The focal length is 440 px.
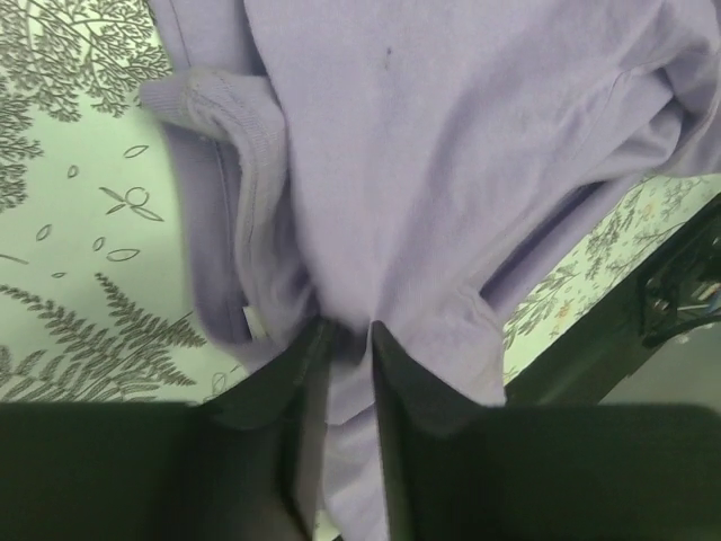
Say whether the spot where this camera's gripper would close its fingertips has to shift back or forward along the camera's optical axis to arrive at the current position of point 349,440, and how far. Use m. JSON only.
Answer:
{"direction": "forward", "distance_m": 0.047}

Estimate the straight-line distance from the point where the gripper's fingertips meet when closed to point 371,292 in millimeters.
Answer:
16

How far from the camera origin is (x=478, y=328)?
202 millimetres

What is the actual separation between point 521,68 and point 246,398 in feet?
0.57

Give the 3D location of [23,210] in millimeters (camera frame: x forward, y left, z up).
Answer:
(132, 100, 19)

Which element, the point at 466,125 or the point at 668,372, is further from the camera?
the point at 668,372

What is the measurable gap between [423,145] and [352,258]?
5.4 centimetres

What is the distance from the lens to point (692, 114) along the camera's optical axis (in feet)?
0.74

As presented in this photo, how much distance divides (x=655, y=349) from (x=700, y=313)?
51mm

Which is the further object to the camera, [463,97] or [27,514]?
[463,97]

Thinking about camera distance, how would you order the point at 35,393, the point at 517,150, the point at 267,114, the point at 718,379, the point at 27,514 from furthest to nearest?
the point at 718,379, the point at 517,150, the point at 35,393, the point at 267,114, the point at 27,514

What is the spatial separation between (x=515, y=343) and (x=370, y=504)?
0.14 m

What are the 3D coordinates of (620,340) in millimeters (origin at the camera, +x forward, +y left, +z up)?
(372, -228, -56)

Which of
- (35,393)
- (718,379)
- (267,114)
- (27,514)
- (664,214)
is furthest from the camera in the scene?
(718,379)

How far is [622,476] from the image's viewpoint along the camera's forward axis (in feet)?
0.10

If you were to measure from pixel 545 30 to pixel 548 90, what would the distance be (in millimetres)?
28

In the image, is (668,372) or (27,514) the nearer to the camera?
(27,514)

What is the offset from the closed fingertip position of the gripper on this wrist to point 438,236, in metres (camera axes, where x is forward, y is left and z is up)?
(0.019, -0.034, 0.033)

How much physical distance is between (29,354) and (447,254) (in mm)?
152

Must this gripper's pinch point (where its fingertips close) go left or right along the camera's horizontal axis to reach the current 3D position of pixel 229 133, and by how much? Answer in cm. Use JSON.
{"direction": "left", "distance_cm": 3.4}

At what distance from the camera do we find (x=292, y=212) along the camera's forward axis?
0.14 metres

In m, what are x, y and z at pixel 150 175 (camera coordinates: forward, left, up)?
(0.146, 0.067, 0.033)

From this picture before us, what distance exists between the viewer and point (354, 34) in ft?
0.51

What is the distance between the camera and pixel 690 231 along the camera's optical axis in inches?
14.07

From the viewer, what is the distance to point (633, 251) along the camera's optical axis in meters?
0.33

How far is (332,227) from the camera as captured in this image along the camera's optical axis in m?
0.15

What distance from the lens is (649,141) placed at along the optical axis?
213 millimetres
